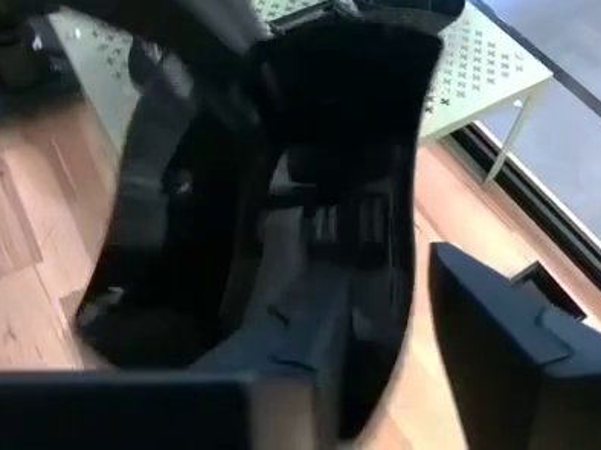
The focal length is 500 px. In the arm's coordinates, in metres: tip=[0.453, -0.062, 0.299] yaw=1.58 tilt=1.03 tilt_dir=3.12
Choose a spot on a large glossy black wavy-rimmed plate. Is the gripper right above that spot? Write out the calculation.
Large glossy black wavy-rimmed plate: at (264, 191)
Where the gripper would land: (398, 260)
Gap right in the picture ≈ -0.033 m
Gap up in the picture ≈ 0.022 m
Picture right, in the arm's axes = (cos(yaw), sin(yaw)) = (cos(1.58), sin(1.58)) = (-0.009, 1.000)
Picture up, in the arm's axes = (-sin(yaw), cos(yaw)) = (-1.000, -0.009)
Move = gap right × picture right + gap up × picture up = -0.033 × (-0.009, 1.000) + 0.022 × (-1.000, -0.009) = (-0.022, -0.033) m
Target = tip + move = (0.453, -0.062) + (-0.022, -0.033) = (0.431, -0.095) m
Length of the move = √((-0.022)² + (-0.033)²) = 0.040 m
Lined up (within 0.02 m)? 0.040 ≥ 0.02, so no
